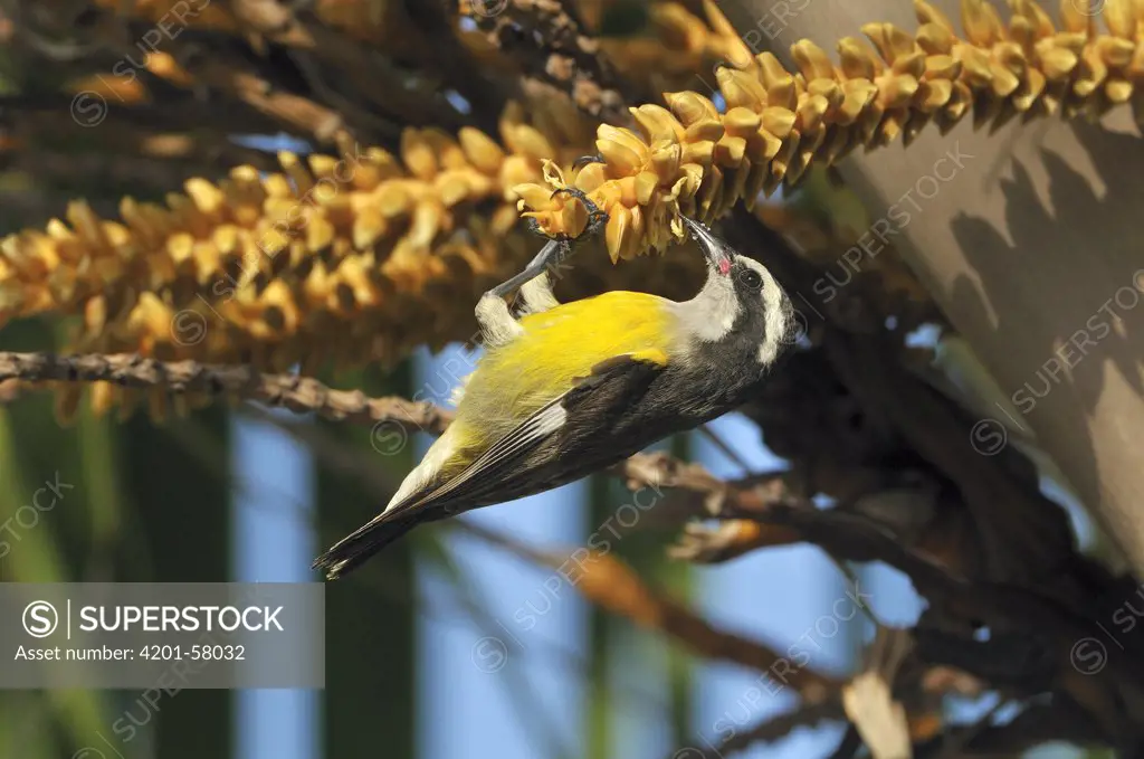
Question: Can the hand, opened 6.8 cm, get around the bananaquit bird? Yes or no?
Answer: yes

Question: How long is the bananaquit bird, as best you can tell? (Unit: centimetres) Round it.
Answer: 10 cm, roughly.

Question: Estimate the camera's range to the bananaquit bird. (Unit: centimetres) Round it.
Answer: The camera is 39 cm from the bananaquit bird.

